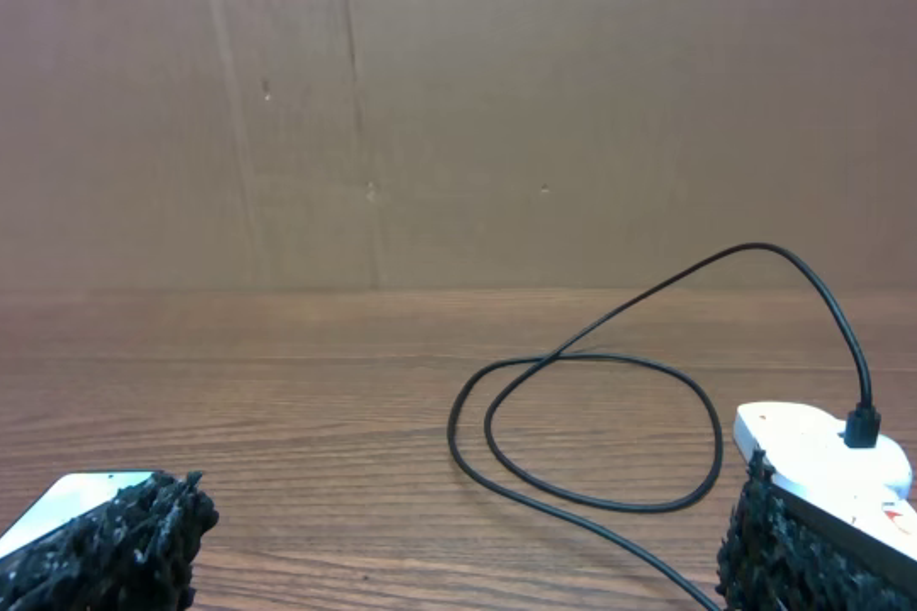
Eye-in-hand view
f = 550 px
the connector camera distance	28 cm
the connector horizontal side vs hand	right
